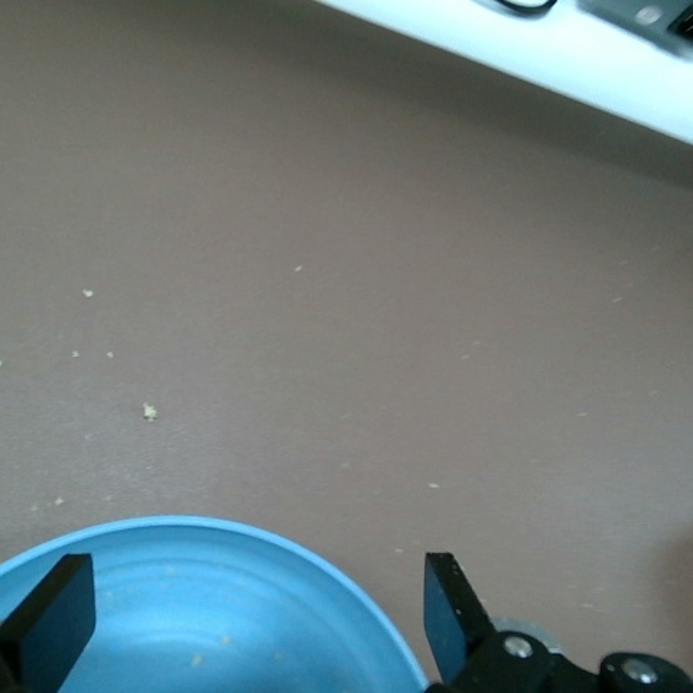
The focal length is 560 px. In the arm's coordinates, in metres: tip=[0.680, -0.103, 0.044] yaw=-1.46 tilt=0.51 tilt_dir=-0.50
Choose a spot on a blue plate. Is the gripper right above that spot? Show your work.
Blue plate: at (191, 614)
Where the gripper would land: (244, 562)
Error right in the picture ~ -0.015 m
Error up in the picture ~ -0.016 m
Picture right, in the arm's axes = (cos(yaw), sin(yaw)) = (cos(-1.46), sin(-1.46)) = (0.111, -0.994)
Picture up, in the arm's axes = (-sin(yaw), cos(yaw)) = (0.994, 0.111)
Move = error right * picture right + error up * picture up = -0.015 * (0.111, -0.994) + (-0.016) * (0.994, 0.111) = (-0.018, 0.013) m
New position = tip + move = (0.680, -0.103) + (-0.018, 0.013) = (0.662, -0.090) m
Length of the move = sqrt((-0.018)**2 + 0.013**2) = 0.022 m
Lined up (within 0.02 m)? 0.022 >= 0.02, so no
